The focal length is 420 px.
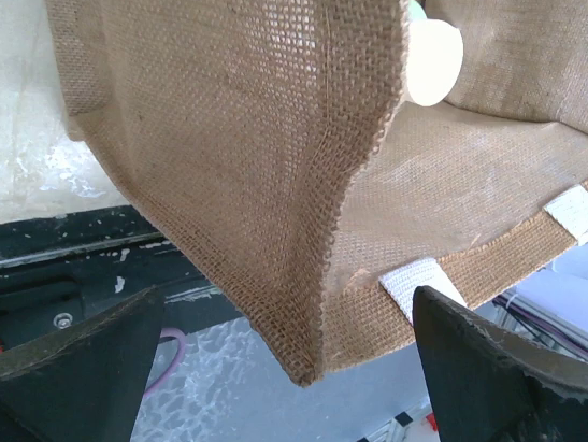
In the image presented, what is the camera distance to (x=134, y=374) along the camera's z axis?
0.407 ft

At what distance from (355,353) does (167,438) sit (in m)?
0.416

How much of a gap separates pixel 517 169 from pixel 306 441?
0.562 m

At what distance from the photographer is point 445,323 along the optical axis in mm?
111

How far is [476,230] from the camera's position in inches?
9.49

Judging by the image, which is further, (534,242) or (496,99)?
(496,99)

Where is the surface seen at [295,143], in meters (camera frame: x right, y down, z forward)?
(0.000, -0.023, 0.126)

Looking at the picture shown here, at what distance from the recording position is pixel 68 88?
269 mm

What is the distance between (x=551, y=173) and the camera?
294 millimetres

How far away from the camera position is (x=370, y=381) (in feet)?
2.308

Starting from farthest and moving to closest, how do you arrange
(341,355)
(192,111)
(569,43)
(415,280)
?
(569,43) → (415,280) → (192,111) → (341,355)

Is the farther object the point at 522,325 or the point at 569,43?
the point at 522,325

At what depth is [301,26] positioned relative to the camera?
0.106 m

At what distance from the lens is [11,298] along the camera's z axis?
1.020ft

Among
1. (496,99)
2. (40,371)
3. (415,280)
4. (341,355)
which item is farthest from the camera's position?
(496,99)

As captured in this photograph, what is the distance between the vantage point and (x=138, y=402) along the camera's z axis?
0.127 meters

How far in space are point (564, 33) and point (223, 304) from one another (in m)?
0.379

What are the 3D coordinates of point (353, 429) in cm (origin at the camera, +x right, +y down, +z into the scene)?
(10.8, 38.0, 75.0)

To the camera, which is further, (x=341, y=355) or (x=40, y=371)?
(x=341, y=355)

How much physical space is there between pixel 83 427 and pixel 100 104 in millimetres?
230

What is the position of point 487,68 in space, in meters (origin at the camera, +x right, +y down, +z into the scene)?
(0.174, -0.137, 0.366)

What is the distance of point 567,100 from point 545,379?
32.1cm

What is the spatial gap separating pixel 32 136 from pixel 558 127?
380mm
